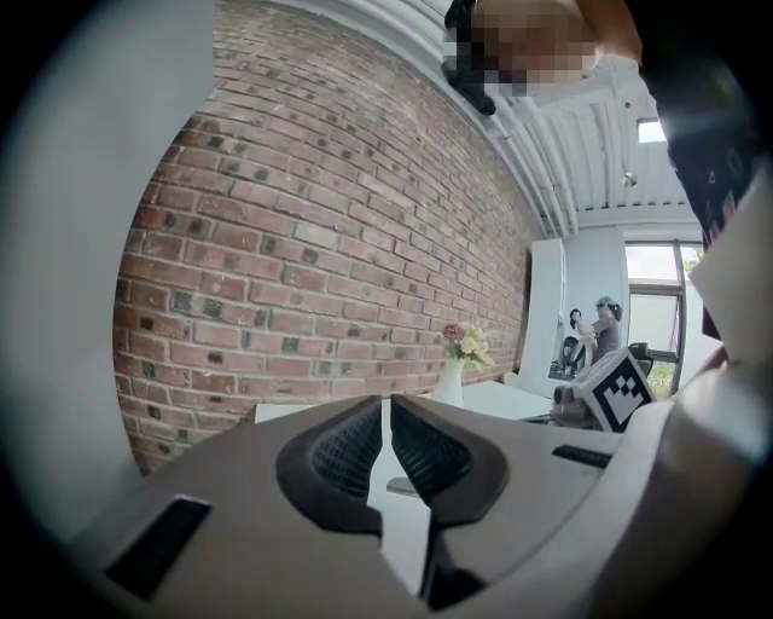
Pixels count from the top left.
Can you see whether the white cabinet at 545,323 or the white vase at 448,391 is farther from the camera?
the white cabinet
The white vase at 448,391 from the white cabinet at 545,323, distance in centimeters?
136 centimeters
